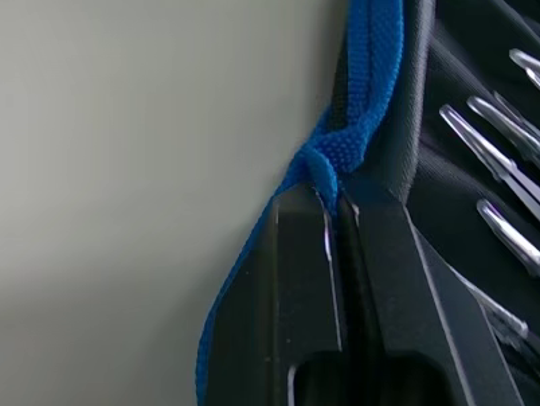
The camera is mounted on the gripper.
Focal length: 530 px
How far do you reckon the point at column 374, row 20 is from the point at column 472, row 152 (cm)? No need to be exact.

5 cm

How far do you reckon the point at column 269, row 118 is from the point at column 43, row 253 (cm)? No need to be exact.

5 cm

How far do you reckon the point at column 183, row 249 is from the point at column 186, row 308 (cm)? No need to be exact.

1 cm

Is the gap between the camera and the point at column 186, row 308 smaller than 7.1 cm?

nope

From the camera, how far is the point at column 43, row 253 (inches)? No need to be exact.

3 in

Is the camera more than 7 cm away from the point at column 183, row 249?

yep

